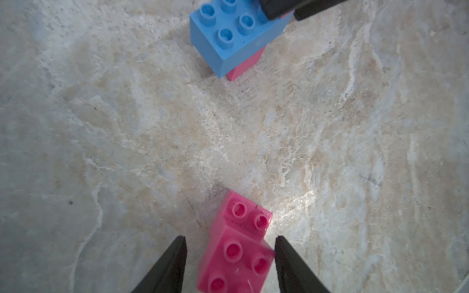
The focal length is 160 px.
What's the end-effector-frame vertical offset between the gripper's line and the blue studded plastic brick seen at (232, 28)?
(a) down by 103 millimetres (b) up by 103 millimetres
b
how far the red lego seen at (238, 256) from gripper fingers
14 millimetres
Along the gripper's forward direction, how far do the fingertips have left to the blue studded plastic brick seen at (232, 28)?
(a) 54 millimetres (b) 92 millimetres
a
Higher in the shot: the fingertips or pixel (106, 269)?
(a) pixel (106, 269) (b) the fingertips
b
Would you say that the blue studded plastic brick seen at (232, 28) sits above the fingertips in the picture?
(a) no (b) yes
b
